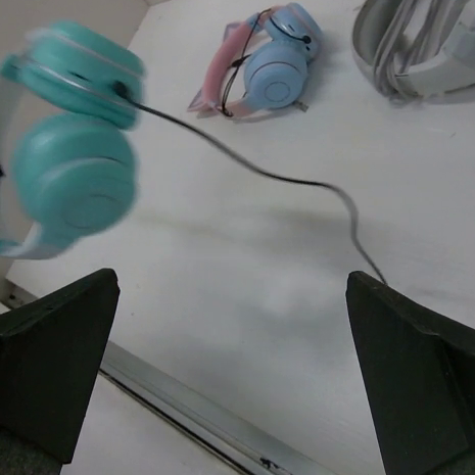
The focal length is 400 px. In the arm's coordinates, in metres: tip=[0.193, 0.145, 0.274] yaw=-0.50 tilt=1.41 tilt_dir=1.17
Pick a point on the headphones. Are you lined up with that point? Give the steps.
Headphones: at (68, 179)
Going straight down, the gripper lands at: (410, 375)
Error right in the picture ≈ -0.117 m
Error up in the picture ≈ 0.087 m
Picture right, in the arm's axes = (cos(yaw), sin(yaw)) = (cos(-0.50), sin(-0.50)) = (0.878, -0.479)
Picture up, in the arm's axes = (-sin(yaw), cos(yaw)) = (0.479, 0.878)
Move = error right * picture right + error up * picture up = -0.117 * (0.878, -0.479) + 0.087 * (0.479, 0.878) = (-0.061, 0.132) m
New position = tip + move = (0.193, 0.145) + (-0.061, 0.132) = (0.132, 0.277) m
Distance to move = sqrt((-0.061)^2 + 0.132^2) = 0.145 m
Lined up (within 0.02 m)? 0.145 >= 0.02, so no
